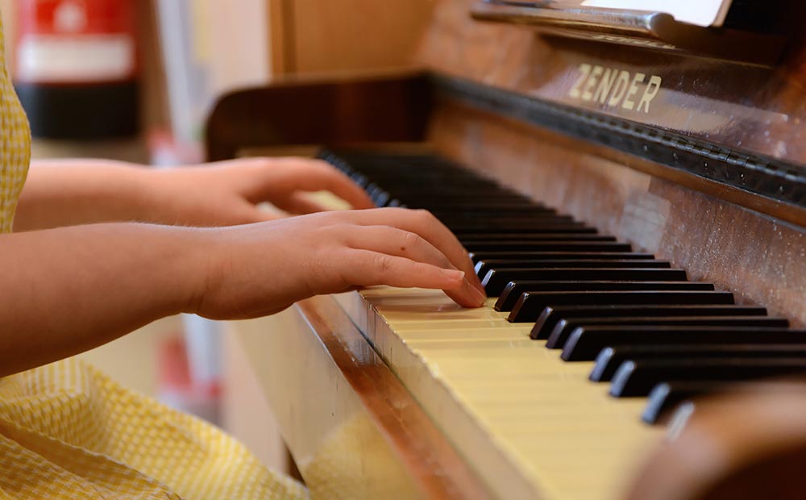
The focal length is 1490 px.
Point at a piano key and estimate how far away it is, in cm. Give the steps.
Location: (631, 311)
Edges: (538, 319), (763, 308)
Apparent size = √((763 - 538)² + (319 - 308)²) = 225 px
Actual size ≈ 9.0 cm
Distance from the camera = focal length · actual size / apparent size = 1490 · 9.0 / 225 = 59.6 cm
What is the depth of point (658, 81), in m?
0.688
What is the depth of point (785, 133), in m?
0.596
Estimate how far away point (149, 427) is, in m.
0.712
